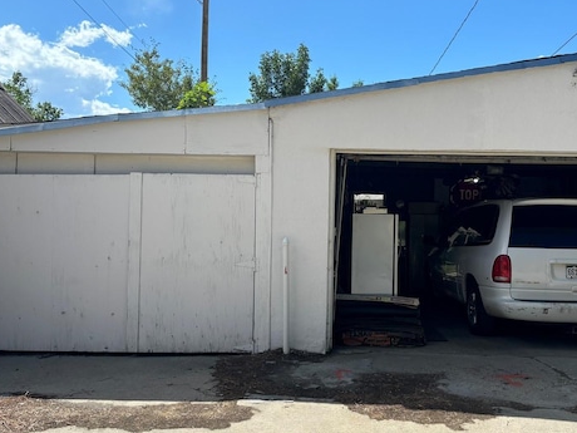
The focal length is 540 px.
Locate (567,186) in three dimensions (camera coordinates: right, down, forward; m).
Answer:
(5.90, -0.64, 11.12)

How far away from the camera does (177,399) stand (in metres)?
4.91

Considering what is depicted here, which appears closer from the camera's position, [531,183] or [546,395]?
[546,395]

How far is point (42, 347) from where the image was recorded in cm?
657

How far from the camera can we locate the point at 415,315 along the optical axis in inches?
285

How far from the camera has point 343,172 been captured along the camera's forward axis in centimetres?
745

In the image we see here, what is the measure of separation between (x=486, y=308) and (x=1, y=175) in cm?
626

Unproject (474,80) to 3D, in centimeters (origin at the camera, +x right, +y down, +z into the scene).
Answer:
(215, -156, 615)

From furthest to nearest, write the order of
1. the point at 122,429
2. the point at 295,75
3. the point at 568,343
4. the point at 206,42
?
the point at 295,75 > the point at 206,42 > the point at 568,343 > the point at 122,429

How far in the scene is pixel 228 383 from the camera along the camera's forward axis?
532 cm

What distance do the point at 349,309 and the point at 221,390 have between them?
2.70 meters

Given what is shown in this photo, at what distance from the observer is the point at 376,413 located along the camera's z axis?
14.7 feet

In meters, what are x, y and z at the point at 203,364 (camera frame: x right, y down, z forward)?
(-0.92, 1.62, 6.00)

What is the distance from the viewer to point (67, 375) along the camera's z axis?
18.7 feet

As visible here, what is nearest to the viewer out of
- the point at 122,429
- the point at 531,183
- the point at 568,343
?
the point at 122,429

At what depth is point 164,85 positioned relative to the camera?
22.0m

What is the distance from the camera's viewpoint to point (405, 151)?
630cm

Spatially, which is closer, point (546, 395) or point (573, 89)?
point (546, 395)

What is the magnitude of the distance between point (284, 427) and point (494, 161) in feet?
15.0

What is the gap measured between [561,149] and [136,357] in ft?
18.0

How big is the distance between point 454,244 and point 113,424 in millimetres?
6111

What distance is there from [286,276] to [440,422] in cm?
248
